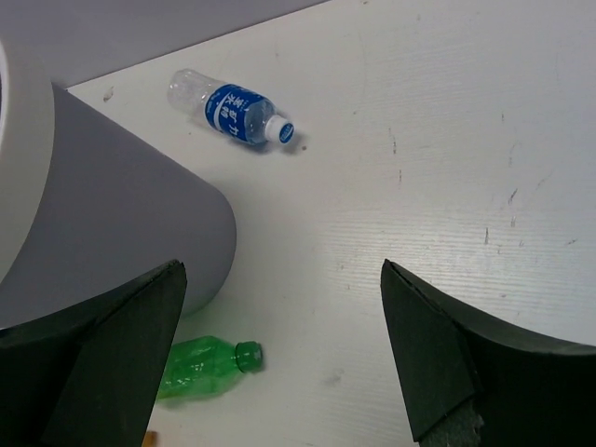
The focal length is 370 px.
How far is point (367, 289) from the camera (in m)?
0.372
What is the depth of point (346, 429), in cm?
34.7
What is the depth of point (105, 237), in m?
0.300
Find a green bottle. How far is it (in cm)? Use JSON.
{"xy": [206, 365], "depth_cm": 39.8}
